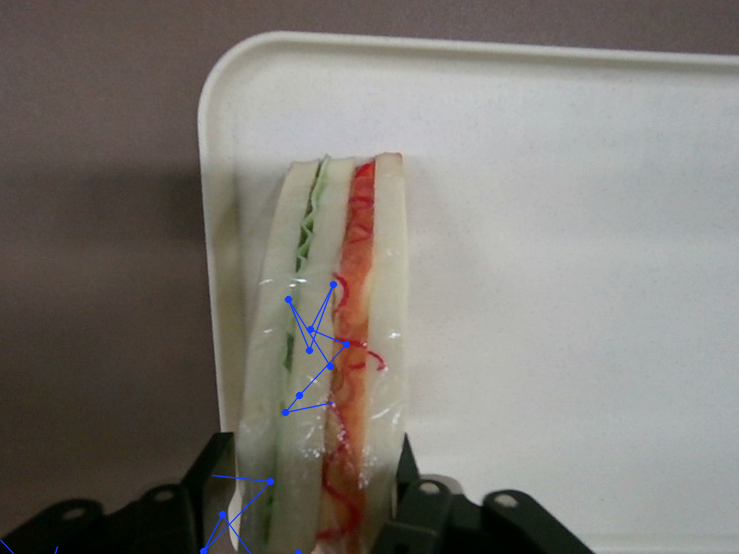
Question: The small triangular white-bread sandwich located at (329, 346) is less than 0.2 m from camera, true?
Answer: yes

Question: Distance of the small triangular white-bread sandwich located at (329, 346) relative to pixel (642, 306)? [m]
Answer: roughly 0.166 m

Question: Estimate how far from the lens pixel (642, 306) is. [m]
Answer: roughly 0.216 m

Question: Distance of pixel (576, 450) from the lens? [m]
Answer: roughly 0.240 m

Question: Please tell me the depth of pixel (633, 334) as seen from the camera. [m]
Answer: roughly 0.220 m

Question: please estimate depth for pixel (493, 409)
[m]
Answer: roughly 0.230 m

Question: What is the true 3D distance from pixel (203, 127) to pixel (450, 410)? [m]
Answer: roughly 0.174 m

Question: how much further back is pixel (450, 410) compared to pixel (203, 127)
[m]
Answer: roughly 0.050 m

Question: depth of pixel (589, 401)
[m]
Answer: roughly 0.231 m

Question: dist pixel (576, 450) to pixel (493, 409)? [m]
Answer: roughly 0.055 m

